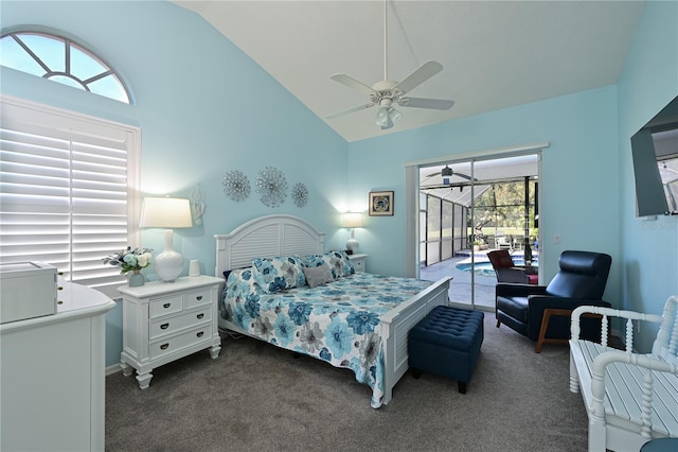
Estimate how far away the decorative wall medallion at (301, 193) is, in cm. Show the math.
Edges: (300, 182), (300, 207)
True size ≈ 41.0 cm
Size in pixels = 207 - 182 = 25 px
Focal length ≈ 290 px
Depth = focal length · true size / size in pixels = 290 · 41.0 / 25 = 475.6 cm
